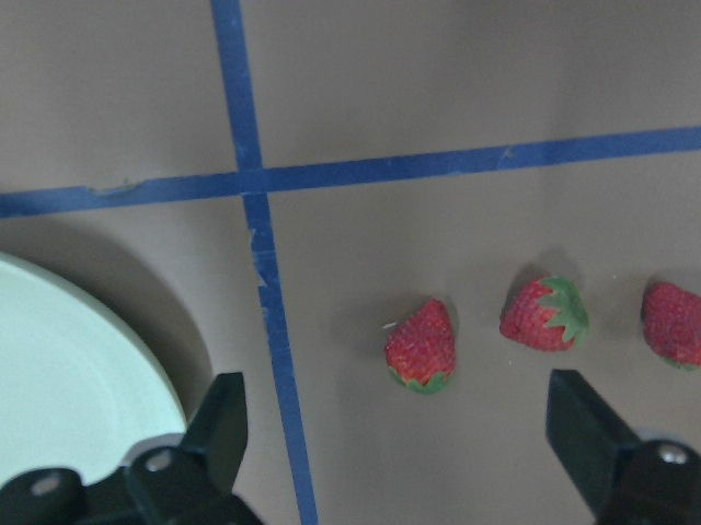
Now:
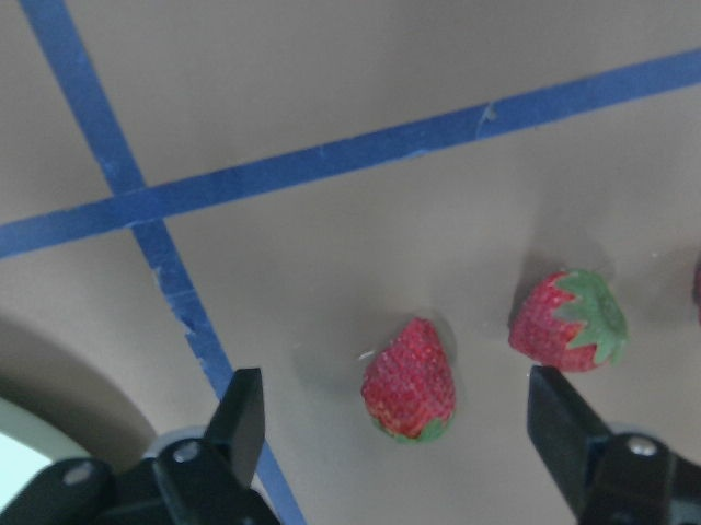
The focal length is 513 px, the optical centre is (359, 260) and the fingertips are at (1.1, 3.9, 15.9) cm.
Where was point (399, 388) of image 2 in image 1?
[417, 344]
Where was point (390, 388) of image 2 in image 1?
[410, 344]
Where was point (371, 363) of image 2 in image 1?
[395, 328]
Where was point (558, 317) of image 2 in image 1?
[539, 304]
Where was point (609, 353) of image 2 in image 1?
[573, 335]
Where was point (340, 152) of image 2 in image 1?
[401, 164]
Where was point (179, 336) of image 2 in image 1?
[253, 286]
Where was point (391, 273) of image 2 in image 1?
[421, 262]
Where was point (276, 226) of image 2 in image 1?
[345, 212]
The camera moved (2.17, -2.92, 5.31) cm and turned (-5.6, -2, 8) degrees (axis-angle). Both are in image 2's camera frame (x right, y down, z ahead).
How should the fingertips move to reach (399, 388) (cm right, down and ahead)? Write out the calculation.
In image 1: (417, 344)
Lens distortion: small
Without the rotation = (417, 344) rotated by (5.6, 2, -8) degrees = (442, 284)
Shift in y = 284 - 388 = -104 px
Pixels from centre = 284 - 260 = 24 px
Depth = (focal length × move down - pixels from centre × move ahead) / shift = (513 × (-2.92) - 24 × 5.31) / (-104) = (-1497.96 - 127.44) / (-104) = -1625.4 / (-104) = 15.6 cm
Right of the camera = (x - centre x) × depth / focal length = (399 - 359) × 15.6 / 513 = 1.2 cm
Down from the camera = (y - centre y) × depth / focal length = (388 - 260) × 15.6 / 513 = 3.9 cm
From the fingertips = (right, down, depth) - fingertips = (1.2, 3.9, 15.6) - (1.1, 3.9, 15.9) = (0.1, 0.0, -0.3) cm
Between the fingers? yes
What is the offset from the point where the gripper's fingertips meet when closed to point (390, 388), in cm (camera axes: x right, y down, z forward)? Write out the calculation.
In image 1: (410, 344)
Lens distortion: small
Without the rotation = (410, 344) rotated by (5.6, 2, -8) degrees = (435, 285)
Shift in y = 285 - 388 = -103 px
Pixels from centre = 285 - 260 = 25 px
Depth = (focal length × move down - pixels from centre × move ahead) / shift = (513 × (-2.92) - 25 × 5.31) / (-103) = (-1497.96 - 132.75) / (-103) = -1630.71 / (-103) = 15.8 cm
Right of the camera = (x - centre x) × depth / focal length = (390 - 359) × 15.8 / 513 = 1.0 cm
Down from the camera = (y - centre y) × depth / focal length = (388 - 260) × 15.8 / 513 = 3.9 cm
From the fingertips = (right, down, depth) - fingertips = (1.0, 3.9, 15.8) - (1.1, 3.9, 15.9) = (-0.1, 0.0, -0.1) cm
Between the fingers? yes
